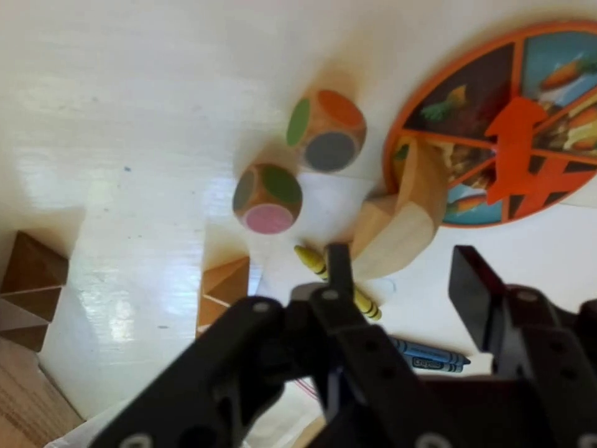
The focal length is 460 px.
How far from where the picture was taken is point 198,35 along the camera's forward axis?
0.429ft

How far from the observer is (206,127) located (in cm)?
15.6

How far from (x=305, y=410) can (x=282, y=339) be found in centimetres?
31.9

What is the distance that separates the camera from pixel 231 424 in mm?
96

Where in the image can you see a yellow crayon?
[369, 305]

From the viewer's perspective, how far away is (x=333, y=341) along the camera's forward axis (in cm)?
10.0

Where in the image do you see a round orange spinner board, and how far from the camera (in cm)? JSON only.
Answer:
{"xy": [469, 99], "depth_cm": 15.0}

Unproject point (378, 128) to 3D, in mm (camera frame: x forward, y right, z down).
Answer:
(161, 28, -34)

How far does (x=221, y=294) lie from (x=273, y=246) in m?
0.032

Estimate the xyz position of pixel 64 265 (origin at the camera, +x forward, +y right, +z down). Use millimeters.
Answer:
(202, -101, 18)

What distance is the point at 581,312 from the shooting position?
4.59 inches

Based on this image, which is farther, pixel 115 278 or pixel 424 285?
pixel 424 285

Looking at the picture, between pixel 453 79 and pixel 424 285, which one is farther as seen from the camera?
pixel 424 285

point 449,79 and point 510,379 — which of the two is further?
point 449,79

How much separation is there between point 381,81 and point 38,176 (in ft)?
0.407

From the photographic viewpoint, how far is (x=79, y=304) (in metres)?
0.234

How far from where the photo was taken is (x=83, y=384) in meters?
0.307

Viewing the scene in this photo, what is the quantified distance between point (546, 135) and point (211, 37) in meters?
0.123

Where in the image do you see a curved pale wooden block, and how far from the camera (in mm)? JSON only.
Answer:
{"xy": [403, 227], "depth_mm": 167}

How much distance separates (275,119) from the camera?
6.10 inches
